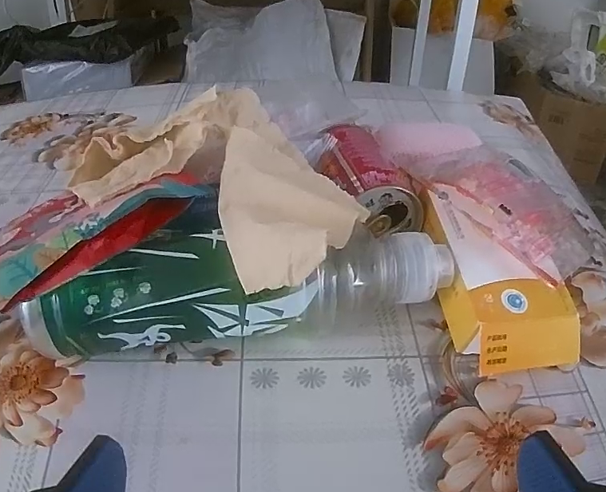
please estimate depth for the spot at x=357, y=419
23.4 centimeters
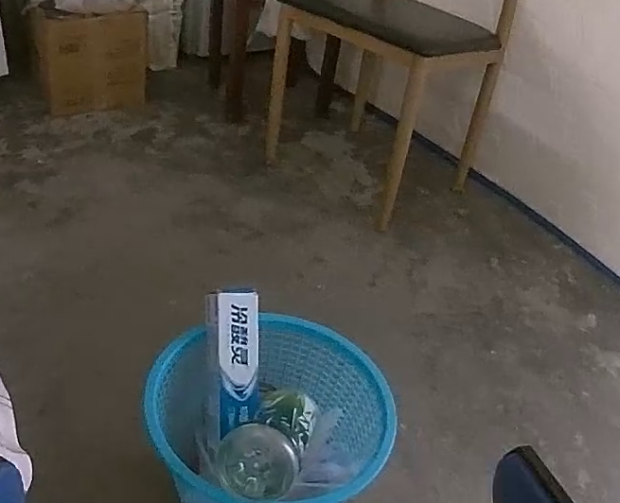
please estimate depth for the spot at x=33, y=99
153.1 centimeters
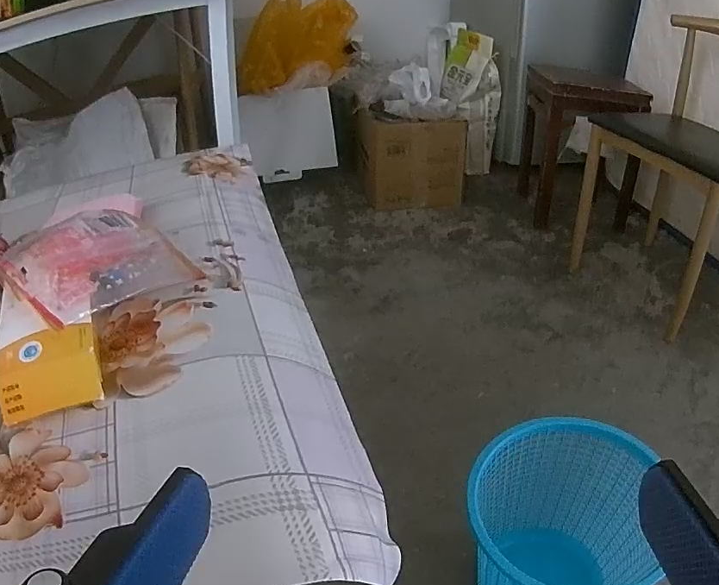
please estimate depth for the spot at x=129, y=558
7.5 centimeters
